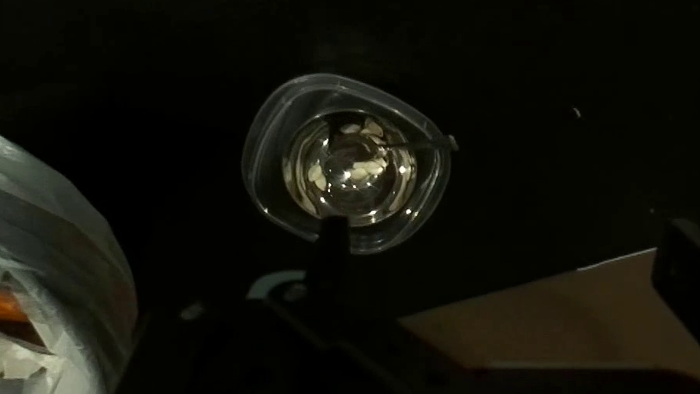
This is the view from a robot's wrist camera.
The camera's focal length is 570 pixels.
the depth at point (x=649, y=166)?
561 mm.
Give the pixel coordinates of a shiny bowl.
(x=365, y=200)
